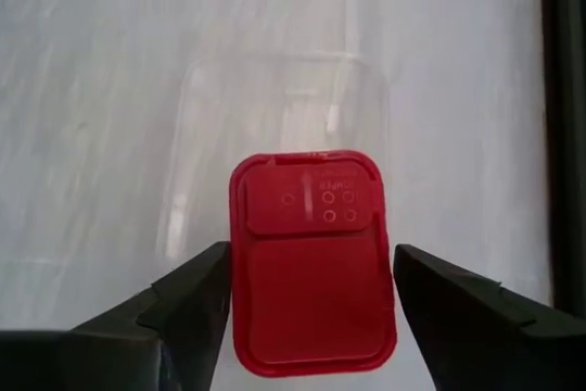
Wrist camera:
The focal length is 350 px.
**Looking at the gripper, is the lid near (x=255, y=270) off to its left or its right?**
left

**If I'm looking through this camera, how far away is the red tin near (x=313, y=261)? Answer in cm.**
10.3

